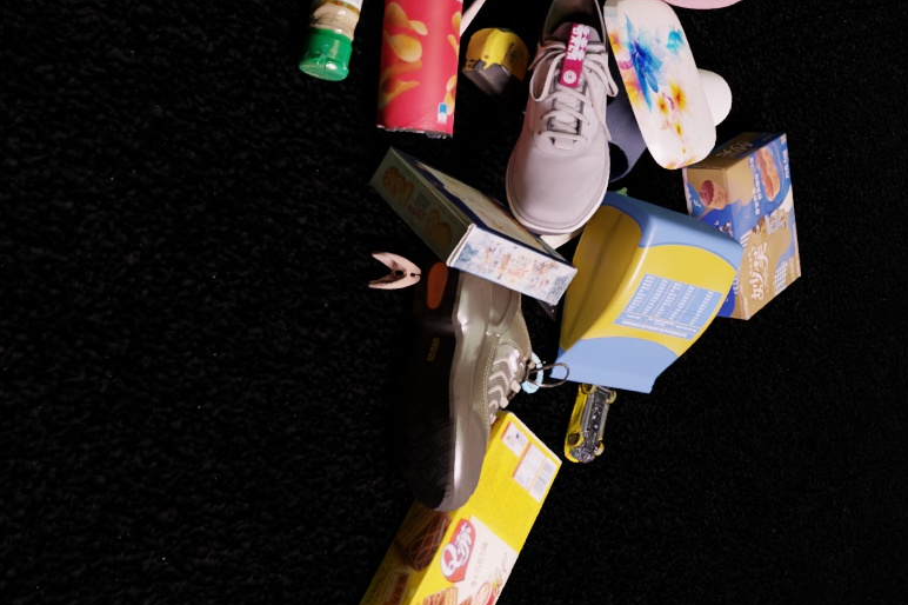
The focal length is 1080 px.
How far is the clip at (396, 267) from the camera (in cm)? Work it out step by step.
Edges: (369, 281), (419, 281)
Actual size ≈ 4.4 cm
Apparent size = 419 − 369 = 50 px
Depth = focal length × actual size ÷ apparent size = 1080 × 4.4 ÷ 50 = 95.0 cm
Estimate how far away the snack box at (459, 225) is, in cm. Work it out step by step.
Edges: (375, 170), (562, 295)
Actual size ≈ 19.9 cm
Apparent size = √((562 − 375)² + (295 − 170)²) = 225 px
Depth = focal length × actual size ÷ apparent size = 1080 × 19.9 ÷ 225 = 95.5 cm
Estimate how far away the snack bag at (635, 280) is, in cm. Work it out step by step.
Edges: (673, 210), (612, 389)
Actual size ≈ 20.5 cm
Apparent size = √((673 − 612)² + (389 − 210)²) = 189 px
Depth = focal length × actual size ÷ apparent size = 1080 × 20.5 ÷ 189 = 117.1 cm
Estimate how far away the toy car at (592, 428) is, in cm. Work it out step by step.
Edges: (597, 385), (579, 463)
Actual size ≈ 8.9 cm
Apparent size = √((597 − 579)² + (463 − 385)²) = 80 px
Depth = focal length × actual size ÷ apparent size = 1080 × 8.9 ÷ 80 = 120.2 cm
